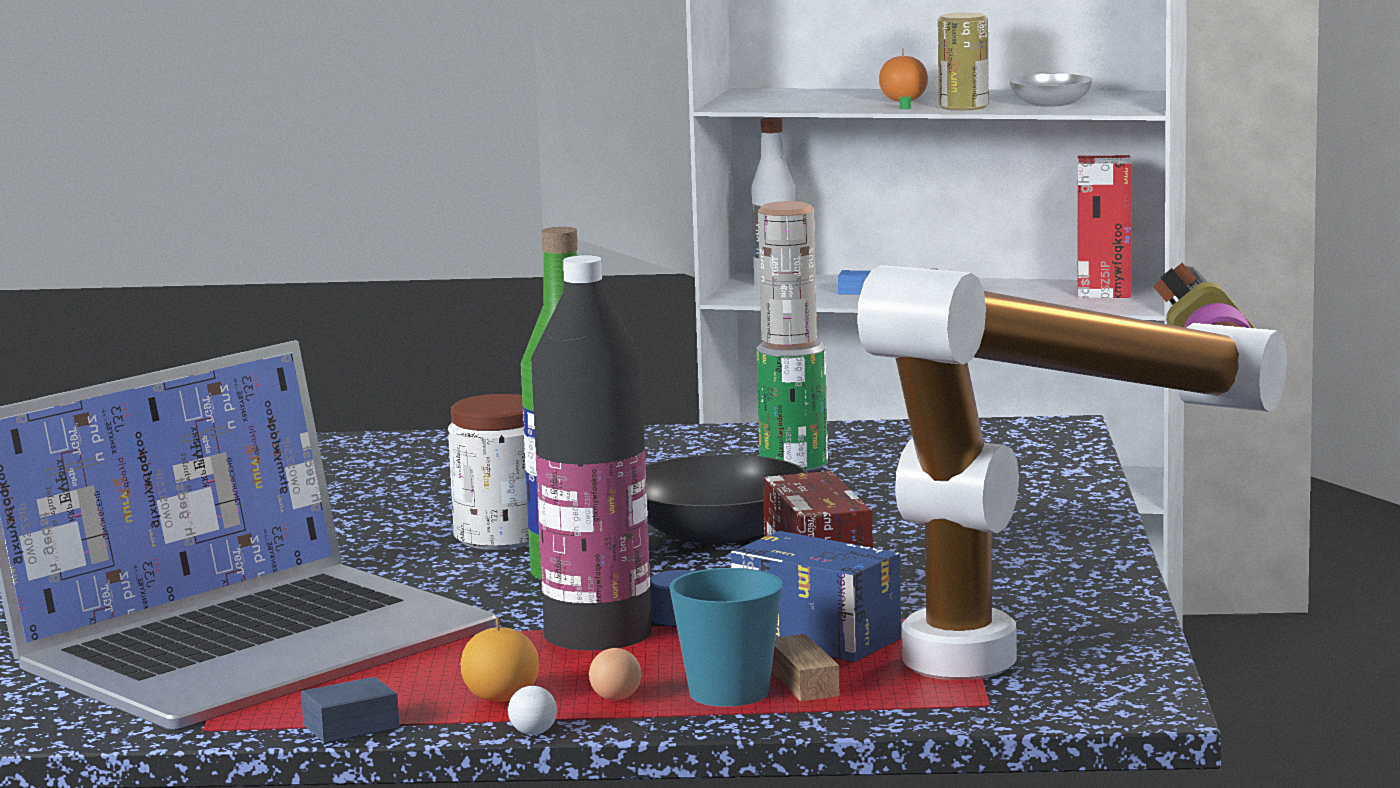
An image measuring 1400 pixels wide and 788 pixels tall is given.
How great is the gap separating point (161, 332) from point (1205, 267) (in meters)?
2.843

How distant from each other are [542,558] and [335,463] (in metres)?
0.616

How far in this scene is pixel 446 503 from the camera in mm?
2913

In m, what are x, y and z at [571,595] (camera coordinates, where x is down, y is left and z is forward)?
(0.161, 0.103, 2.478)

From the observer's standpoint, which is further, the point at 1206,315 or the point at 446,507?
the point at 446,507

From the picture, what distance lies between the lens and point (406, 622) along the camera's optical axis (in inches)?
99.81

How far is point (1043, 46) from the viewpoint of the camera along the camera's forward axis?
421.4cm

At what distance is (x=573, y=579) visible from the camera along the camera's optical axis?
247.3 cm

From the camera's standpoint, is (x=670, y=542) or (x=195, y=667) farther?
(x=670, y=542)

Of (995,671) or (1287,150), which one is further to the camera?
(1287,150)

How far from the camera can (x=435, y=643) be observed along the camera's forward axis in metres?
2.503

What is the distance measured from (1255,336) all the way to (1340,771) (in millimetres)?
1488

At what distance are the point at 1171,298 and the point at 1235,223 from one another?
1.595 meters

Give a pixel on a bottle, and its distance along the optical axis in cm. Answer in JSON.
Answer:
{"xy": [590, 470], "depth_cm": 244.8}

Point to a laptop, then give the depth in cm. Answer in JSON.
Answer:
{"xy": [191, 546], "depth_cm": 259.7}

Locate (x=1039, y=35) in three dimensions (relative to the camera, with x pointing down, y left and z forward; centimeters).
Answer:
(-48.7, -46.1, 421.2)

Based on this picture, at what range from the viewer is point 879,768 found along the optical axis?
7.483ft

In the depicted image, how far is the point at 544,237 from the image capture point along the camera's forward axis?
262.0 centimetres

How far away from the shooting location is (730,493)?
9.360 feet
